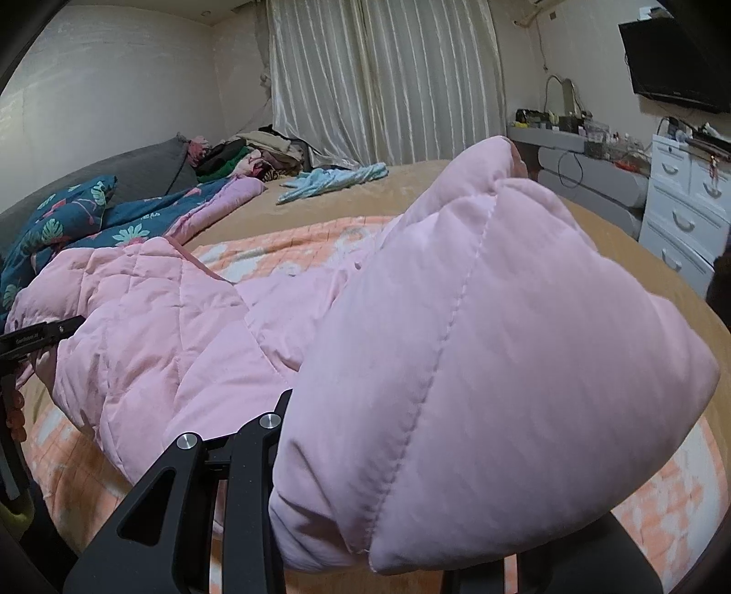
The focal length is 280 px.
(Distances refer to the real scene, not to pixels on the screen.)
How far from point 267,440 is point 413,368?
46mm

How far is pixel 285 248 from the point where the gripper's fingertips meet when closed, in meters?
0.547

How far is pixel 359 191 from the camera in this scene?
100.8cm

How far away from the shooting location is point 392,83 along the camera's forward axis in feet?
6.579

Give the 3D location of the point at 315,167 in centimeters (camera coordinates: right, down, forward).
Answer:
(-46.4, -127.6, 245.4)

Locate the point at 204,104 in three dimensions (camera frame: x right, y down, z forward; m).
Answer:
(-1.621, -1.991, 1.995)

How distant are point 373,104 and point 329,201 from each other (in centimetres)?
188.4

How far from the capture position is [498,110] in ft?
6.516

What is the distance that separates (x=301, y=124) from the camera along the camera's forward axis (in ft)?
7.513

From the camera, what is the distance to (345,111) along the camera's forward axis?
218.2 centimetres

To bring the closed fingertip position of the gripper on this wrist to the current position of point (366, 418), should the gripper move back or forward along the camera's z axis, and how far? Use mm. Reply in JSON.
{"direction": "back", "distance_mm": 74}

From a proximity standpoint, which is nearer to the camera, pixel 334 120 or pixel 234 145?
pixel 234 145

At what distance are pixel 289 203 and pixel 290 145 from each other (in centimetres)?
145.5

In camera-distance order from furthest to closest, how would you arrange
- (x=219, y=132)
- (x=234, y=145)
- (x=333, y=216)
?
(x=219, y=132) → (x=234, y=145) → (x=333, y=216)

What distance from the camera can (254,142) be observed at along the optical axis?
1.925m

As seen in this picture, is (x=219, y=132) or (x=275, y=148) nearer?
(x=275, y=148)

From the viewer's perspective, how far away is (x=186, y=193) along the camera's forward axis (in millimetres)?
1111

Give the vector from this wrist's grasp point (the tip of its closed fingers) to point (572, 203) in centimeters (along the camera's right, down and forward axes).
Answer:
(66.5, -34.3, 54.0)

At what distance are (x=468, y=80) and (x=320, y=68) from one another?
54.70 inches

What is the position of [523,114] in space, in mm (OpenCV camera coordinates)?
(1554, -1802, 1938)

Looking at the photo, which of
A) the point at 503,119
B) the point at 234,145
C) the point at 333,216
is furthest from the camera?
the point at 503,119

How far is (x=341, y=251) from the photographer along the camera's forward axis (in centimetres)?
56.2

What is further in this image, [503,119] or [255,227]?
[503,119]

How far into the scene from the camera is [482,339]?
0.167ft

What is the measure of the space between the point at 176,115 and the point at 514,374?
112.67 inches

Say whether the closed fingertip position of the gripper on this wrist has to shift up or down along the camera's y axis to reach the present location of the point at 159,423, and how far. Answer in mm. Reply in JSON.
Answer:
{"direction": "down", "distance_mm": 30}

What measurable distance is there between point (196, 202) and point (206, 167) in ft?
3.480
